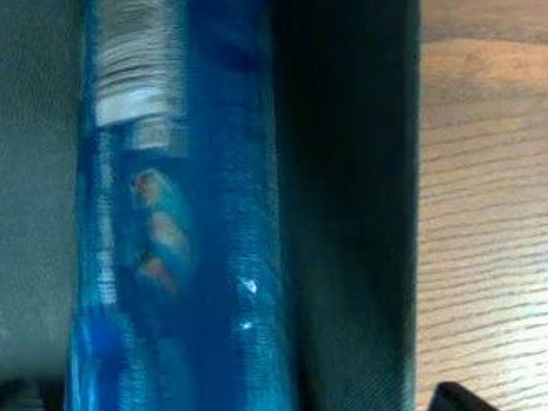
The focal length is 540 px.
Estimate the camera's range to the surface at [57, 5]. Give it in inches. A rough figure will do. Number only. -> 6
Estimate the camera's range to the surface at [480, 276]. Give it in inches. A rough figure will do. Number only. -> 8
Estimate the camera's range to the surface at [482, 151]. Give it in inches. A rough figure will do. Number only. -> 8
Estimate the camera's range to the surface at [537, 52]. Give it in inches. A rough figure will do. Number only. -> 8
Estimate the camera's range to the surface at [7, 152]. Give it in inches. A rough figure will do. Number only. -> 6
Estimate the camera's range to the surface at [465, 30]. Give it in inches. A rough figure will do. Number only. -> 7
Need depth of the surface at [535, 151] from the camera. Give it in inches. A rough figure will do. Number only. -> 8
